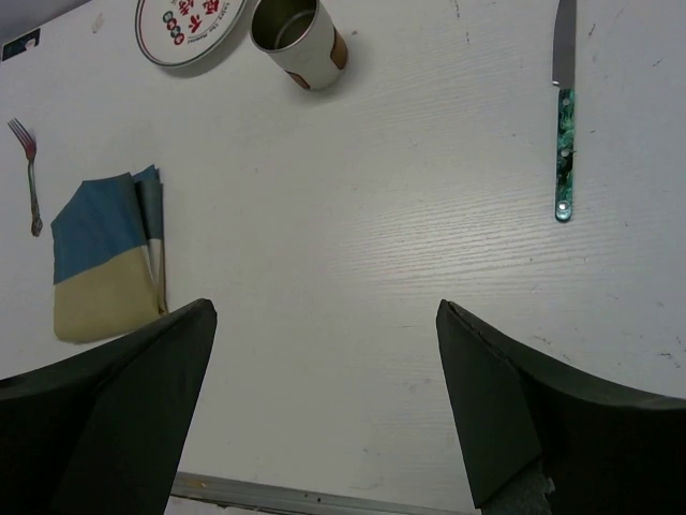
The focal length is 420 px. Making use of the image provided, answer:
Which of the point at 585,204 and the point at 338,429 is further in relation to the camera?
the point at 338,429

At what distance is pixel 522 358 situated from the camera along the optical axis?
9.4 cm

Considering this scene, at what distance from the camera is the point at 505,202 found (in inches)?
14.43

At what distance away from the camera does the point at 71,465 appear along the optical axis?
2.83 inches

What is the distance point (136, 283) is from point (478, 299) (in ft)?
1.28

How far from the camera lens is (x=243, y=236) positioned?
0.48m

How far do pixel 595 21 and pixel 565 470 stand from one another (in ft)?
1.38

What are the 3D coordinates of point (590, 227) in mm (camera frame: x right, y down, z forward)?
(200, -29, 337)

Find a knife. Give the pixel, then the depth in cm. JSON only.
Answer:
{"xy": [565, 129], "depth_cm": 35.1}

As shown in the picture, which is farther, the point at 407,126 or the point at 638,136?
the point at 407,126

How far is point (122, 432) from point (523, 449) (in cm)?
8.3

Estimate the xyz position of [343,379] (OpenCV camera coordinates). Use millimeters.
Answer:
(0, 111, 404)

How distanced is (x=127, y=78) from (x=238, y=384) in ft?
1.56

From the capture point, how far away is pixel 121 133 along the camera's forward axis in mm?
595

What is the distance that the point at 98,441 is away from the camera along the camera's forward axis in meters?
0.08

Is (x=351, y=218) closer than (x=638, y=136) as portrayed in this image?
No

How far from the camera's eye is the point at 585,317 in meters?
0.33

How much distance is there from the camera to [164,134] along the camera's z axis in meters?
0.56
